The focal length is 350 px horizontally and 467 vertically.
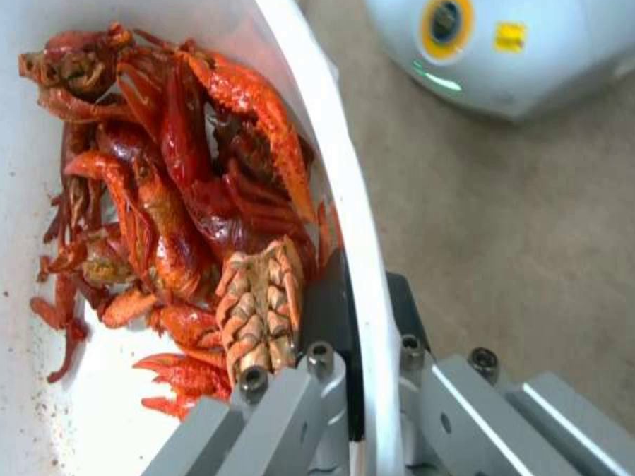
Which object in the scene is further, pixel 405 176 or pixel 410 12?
pixel 405 176

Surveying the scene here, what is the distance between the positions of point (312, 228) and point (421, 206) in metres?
0.729

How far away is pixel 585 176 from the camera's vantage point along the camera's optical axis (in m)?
0.671

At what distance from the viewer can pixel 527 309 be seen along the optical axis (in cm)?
72.5

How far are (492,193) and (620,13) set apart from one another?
32.0cm

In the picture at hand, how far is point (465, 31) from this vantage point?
1.809 feet

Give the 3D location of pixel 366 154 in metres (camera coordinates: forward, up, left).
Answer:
(0.892, 0.162, -0.129)

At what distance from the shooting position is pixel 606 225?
657mm

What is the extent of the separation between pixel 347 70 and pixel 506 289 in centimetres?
55.6

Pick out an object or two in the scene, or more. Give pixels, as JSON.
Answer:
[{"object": "container", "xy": [357, 219]}, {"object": "shrimp", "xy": [193, 219]}]

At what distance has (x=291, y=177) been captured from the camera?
0.463 feet

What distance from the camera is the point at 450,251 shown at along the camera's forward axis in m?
0.800

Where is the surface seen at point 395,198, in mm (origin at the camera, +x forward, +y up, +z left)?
(862, 75, -196)

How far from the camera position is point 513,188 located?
0.734m

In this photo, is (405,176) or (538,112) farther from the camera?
(405,176)

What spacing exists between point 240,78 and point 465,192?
0.738 metres

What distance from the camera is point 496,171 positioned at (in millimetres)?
749

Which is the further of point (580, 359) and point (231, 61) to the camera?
point (580, 359)
